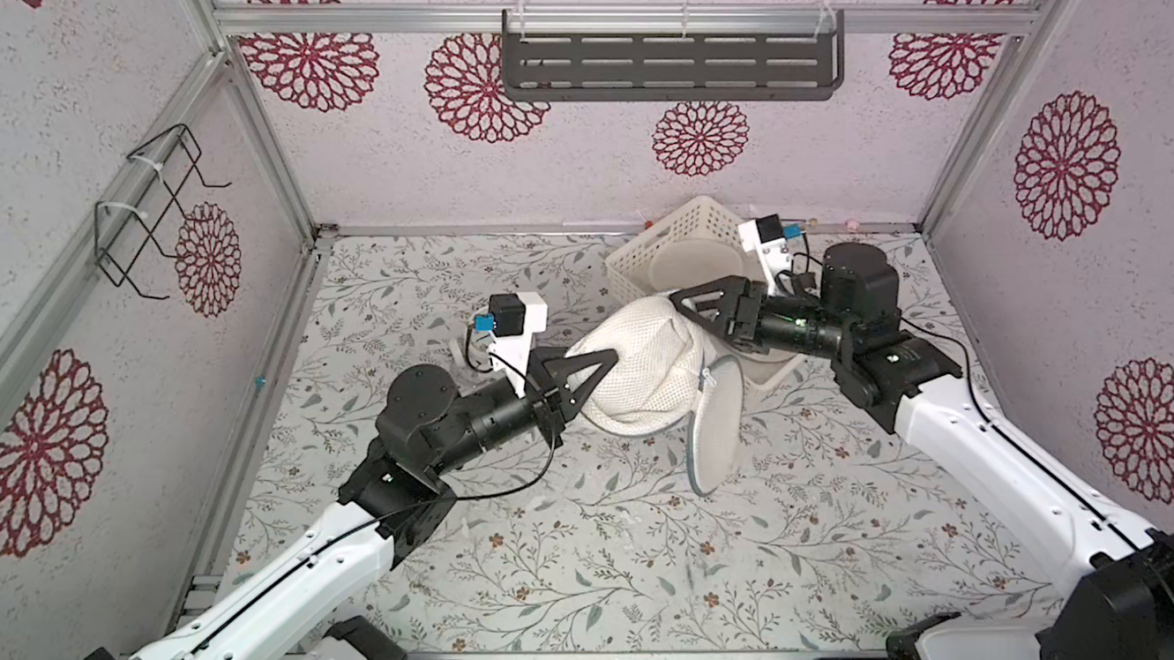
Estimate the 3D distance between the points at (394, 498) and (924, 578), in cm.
68.4
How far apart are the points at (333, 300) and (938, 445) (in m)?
0.95
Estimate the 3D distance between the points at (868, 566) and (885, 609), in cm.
5.1
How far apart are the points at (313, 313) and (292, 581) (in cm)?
70.0
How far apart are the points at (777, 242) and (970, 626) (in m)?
0.41
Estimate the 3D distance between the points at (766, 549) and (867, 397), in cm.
37.6
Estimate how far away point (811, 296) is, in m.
0.66
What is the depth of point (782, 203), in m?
1.28
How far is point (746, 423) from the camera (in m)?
0.98
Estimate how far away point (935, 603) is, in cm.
82.4
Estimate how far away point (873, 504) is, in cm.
90.5
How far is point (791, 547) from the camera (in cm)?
86.7
